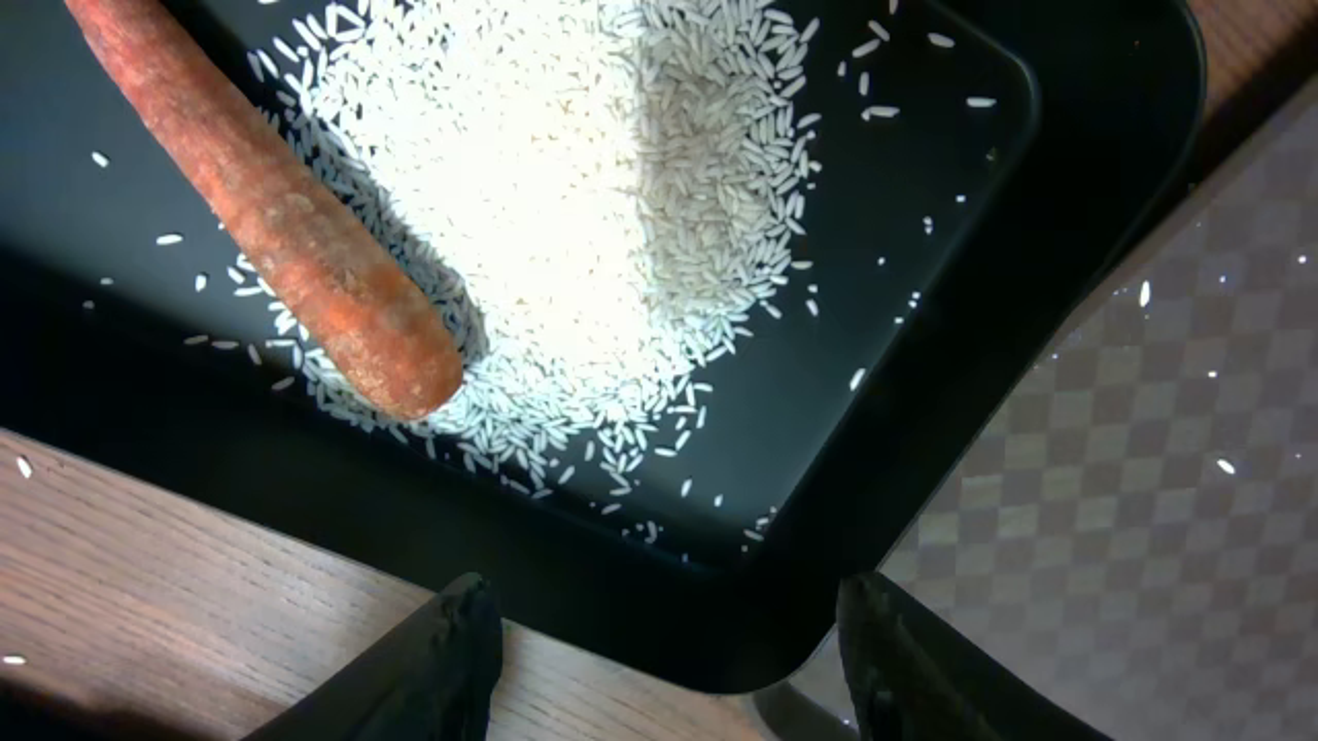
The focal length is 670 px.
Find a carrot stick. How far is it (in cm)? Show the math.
Location: (322, 264)
Edge pixels: (226, 225), (301, 163)
Apparent span = sqrt((301 - 226)^2 + (225 - 163)^2) = 97 px
True span: about 2.1 cm
Distance = focal length * true span / apparent span = 670 * 2.1 / 97 = 14.5 cm
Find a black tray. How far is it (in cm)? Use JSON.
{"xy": [711, 626], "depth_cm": 19.8}
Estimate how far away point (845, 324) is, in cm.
18.5
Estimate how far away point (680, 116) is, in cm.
16.3
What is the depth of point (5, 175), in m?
0.163
